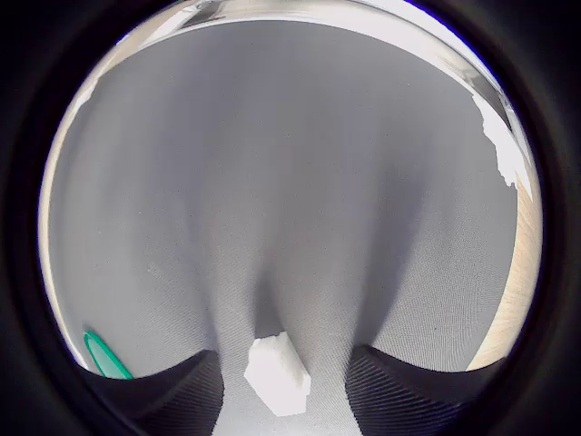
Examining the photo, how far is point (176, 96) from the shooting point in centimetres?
7.9

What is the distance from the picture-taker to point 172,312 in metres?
0.080

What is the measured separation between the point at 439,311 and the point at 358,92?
85mm

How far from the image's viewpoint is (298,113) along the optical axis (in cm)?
7.6

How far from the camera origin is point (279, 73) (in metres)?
0.076

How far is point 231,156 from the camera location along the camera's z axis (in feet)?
0.255

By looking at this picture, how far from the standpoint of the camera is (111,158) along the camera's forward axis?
0.082 metres

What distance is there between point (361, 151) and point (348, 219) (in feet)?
0.072

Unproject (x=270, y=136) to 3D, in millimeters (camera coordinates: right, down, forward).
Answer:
(-7, -28, 77)

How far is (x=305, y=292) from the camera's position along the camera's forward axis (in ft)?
0.253

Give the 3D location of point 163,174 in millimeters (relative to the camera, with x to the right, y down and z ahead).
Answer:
(-46, -18, 79)

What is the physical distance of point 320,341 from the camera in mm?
77

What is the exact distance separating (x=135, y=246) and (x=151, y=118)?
53 millimetres

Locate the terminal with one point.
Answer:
(278, 373)

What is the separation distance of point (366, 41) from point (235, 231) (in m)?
0.097
